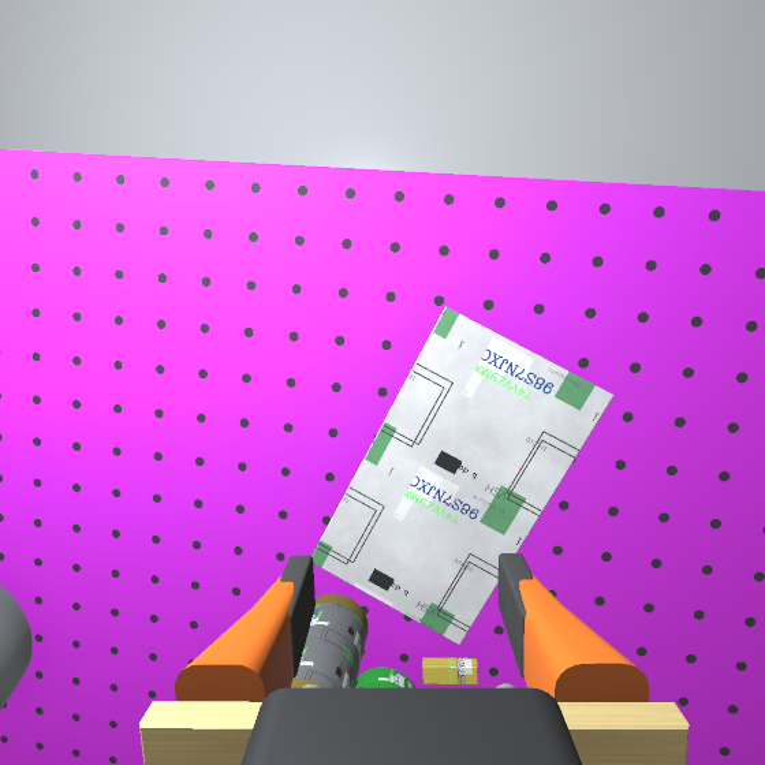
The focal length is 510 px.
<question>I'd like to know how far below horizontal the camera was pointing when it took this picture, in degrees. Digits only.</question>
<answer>80</answer>
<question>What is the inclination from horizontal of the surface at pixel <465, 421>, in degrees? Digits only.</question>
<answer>0</answer>
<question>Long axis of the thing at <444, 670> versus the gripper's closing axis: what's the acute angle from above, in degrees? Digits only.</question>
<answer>3</answer>
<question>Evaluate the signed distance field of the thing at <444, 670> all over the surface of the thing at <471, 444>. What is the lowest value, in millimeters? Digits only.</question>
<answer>66</answer>
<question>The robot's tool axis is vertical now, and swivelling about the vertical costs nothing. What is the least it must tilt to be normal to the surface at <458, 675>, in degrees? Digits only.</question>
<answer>0</answer>
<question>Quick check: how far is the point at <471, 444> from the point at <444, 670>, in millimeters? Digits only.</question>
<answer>242</answer>
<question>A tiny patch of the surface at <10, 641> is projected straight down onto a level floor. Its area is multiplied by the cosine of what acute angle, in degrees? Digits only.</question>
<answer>76</answer>
